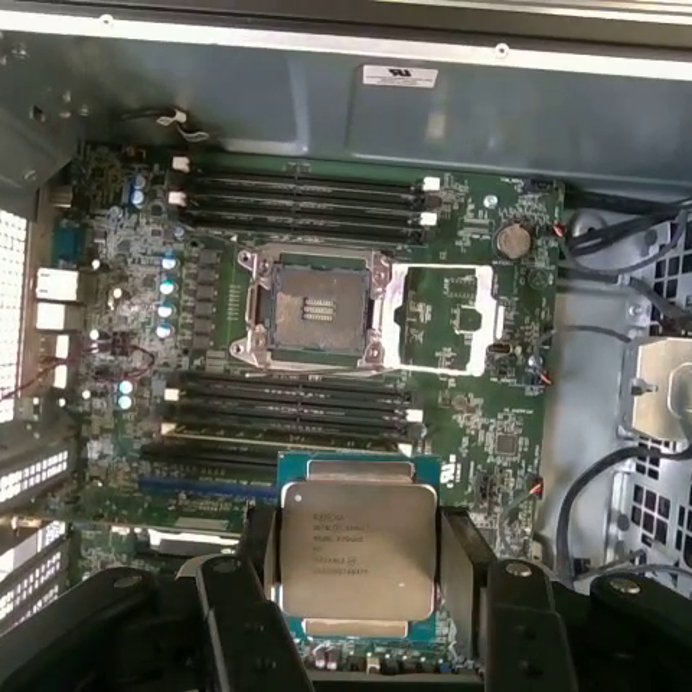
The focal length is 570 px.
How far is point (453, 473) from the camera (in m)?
0.35
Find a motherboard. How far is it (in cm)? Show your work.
Location: (276, 303)
Endpoints: (66, 357), (542, 392)
Span in pixels = sqrt((542 - 66)^2 + (392 - 357)^2) = 477 px
Actual span: about 28.9 cm
Distance from the camera = focal length * actual span / span in pixels = 570 * 28.9 / 477 = 34.5 cm
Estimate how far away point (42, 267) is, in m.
0.33
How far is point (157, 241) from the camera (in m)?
0.35
